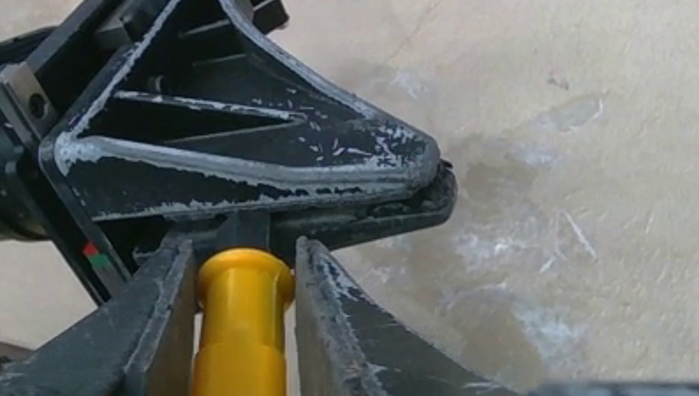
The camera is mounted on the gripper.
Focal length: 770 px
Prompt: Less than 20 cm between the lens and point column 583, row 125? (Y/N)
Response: N

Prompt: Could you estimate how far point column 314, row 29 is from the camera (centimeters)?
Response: Around 40.4 cm

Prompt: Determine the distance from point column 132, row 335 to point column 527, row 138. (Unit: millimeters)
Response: Around 251 mm

